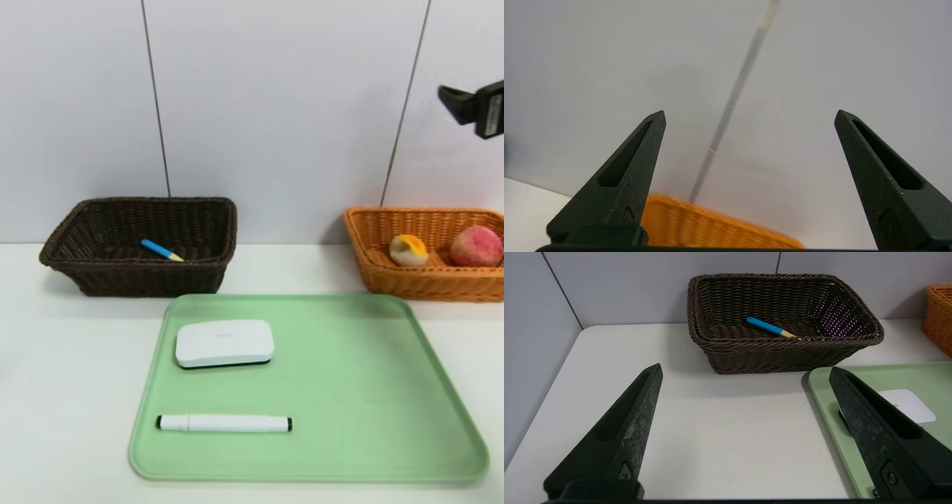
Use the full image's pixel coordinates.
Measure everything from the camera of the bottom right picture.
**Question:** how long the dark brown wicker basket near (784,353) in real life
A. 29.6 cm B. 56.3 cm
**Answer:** A

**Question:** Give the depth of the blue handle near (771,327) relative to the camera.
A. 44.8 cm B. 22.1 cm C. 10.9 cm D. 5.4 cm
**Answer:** A

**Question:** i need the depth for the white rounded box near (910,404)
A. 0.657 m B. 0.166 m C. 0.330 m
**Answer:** C

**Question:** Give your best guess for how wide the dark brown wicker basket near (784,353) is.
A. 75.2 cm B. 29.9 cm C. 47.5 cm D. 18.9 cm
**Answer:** D

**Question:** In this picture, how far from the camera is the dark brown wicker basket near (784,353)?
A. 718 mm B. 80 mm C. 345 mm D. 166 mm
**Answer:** C

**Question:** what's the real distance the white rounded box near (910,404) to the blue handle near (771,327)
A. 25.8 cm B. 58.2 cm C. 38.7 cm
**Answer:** A

